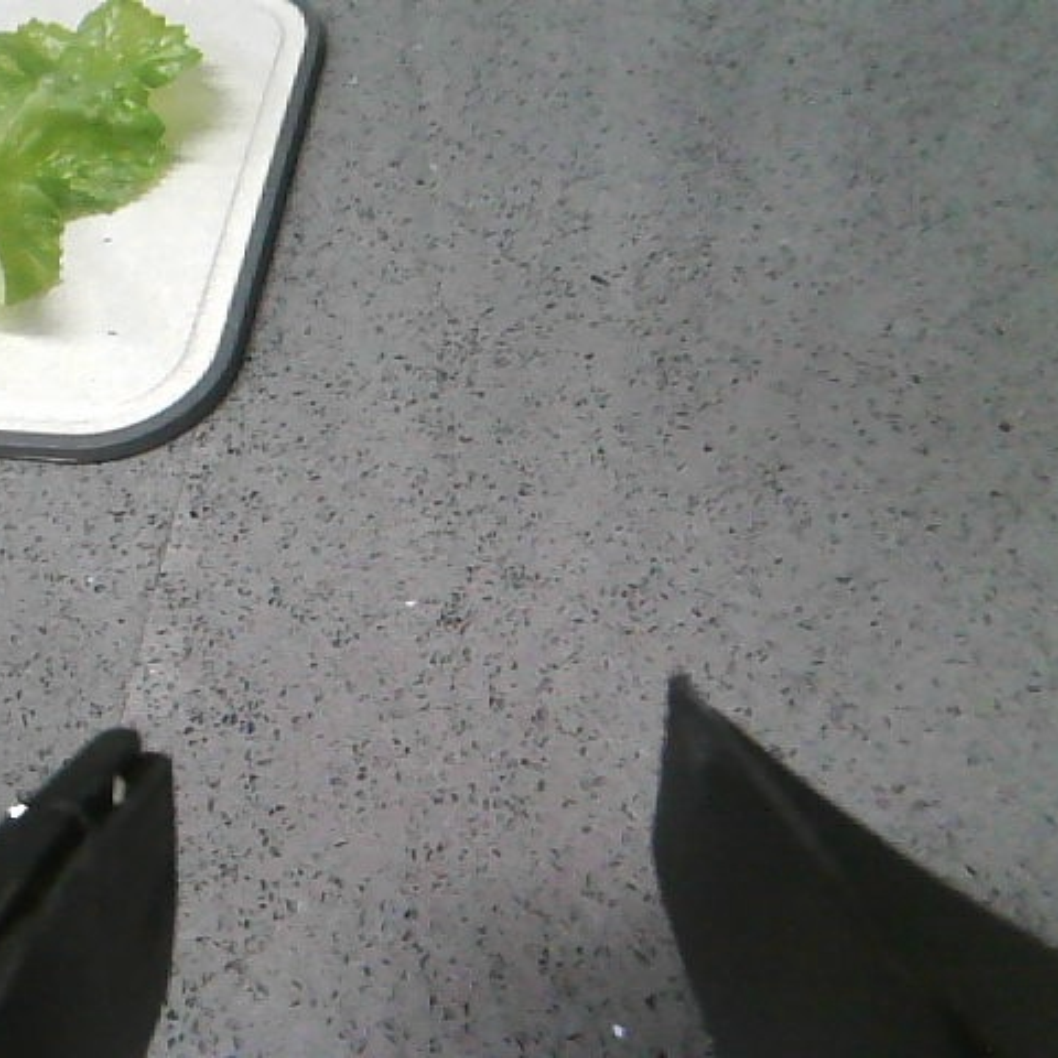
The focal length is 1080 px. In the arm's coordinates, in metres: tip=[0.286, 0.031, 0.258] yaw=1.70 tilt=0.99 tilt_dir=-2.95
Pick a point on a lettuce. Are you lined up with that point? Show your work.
Lettuce: pixel (23, 157)
Going straight down, the gripper lands at: (487, 1053)
Error right in the image ≈ -0.143 m
Error up in the image ≈ 0.286 m
Image right, in the arm's axes = (cos(yaw), sin(yaw)) = (cos(1.70), sin(1.70)) = (-0.129, 0.992)
Image up, in the arm's axes = (-sin(yaw), cos(yaw)) = (-0.992, -0.129)
Move = error right × image right + error up × image up = -0.143 × (-0.129, 0.992) + 0.286 × (-0.992, -0.129) = (-0.265, -0.179) m
New position = tip + move = (0.286, 0.031) + (-0.265, -0.179) = (0.021, -0.148) m
Distance to move = √((-0.265)² + (-0.179)²) = 0.320 m
Lined up (within 0.02 m)? 0.320 ≥ 0.02, so no
